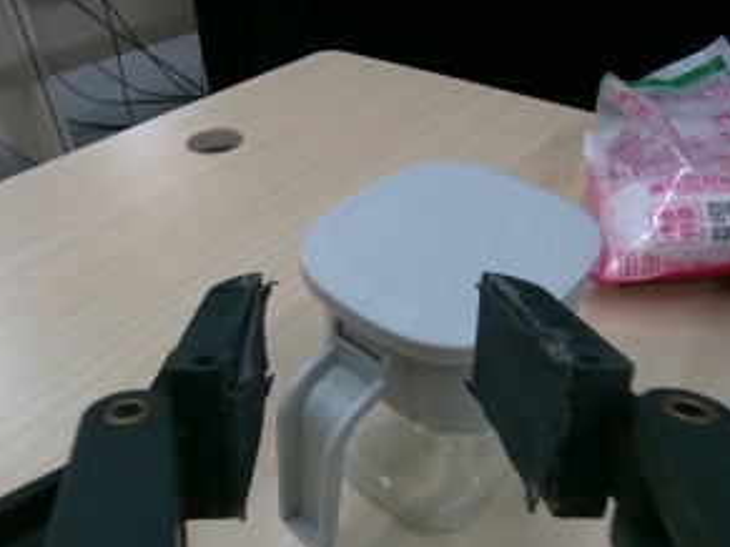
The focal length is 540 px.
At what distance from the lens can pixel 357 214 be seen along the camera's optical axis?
172 mm

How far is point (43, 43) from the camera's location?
1.376 m

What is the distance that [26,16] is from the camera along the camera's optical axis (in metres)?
1.303

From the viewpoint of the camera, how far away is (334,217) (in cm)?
17.1

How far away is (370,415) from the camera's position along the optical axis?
245 mm

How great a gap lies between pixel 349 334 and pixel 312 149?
0.321m

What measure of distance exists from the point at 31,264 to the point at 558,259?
1.027ft

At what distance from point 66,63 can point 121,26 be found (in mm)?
188

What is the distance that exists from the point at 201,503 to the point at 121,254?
11.53 inches

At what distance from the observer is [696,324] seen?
0.300 metres

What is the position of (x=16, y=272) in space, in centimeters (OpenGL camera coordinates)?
(-21.6, 0.1, -31.9)

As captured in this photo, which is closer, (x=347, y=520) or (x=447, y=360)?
(x=447, y=360)

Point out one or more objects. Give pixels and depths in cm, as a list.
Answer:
- white lid [447, 259]: 15.7 cm
- white handle [324, 447]: 15.0 cm

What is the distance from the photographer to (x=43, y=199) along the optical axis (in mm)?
385

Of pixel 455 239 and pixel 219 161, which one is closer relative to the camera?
pixel 455 239

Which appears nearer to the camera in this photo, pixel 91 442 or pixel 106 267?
pixel 91 442

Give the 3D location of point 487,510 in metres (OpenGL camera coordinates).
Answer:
(0.047, -0.092, -0.214)

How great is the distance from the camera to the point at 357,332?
5.95 inches
